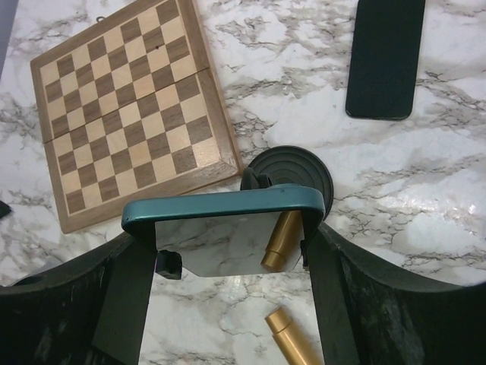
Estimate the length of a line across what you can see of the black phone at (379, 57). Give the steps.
Physical span ≈ 7.3 cm
Endpoints: (350, 54), (418, 62)
Apparent span = √((418 - 350)² + (62 - 54)²) = 68 px
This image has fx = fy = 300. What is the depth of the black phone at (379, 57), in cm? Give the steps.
Distance from the camera = focal length · physical span / apparent span = 300 · 7.3 / 68 = 32.2 cm
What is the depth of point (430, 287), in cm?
6.2
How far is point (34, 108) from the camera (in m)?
0.50
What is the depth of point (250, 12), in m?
0.40
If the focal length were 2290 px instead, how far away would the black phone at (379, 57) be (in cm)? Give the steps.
Distance from the camera = focal length · physical span / apparent span = 2290 · 7.3 / 68 = 245.8 cm
